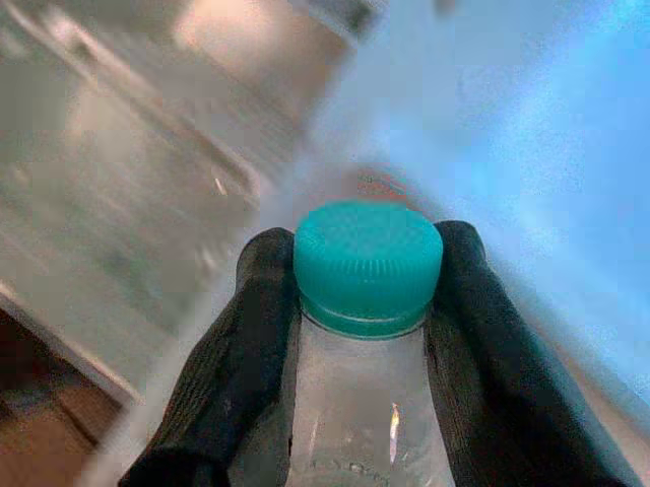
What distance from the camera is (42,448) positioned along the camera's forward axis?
368mm

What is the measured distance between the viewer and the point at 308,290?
0.256 ft

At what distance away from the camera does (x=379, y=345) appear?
0.083 metres

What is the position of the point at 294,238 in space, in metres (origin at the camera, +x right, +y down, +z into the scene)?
(-0.007, 0.000, 0.088)

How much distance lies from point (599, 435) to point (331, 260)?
1.85 inches

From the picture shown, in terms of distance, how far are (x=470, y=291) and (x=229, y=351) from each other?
41 mm

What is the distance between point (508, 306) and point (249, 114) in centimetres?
37.6

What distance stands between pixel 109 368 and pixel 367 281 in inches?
16.23

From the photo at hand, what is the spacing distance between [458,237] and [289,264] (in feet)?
0.113

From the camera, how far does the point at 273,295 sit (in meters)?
0.071

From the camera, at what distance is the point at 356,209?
0.089 meters

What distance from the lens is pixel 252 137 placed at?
1.189 feet

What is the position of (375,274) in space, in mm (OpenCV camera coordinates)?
(9, 6, 72)

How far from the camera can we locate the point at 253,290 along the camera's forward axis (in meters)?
0.072

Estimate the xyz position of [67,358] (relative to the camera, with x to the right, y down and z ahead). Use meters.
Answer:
(-0.250, 0.116, 0.398)

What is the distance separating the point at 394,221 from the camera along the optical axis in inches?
3.35

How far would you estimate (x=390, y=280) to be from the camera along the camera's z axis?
0.237 feet
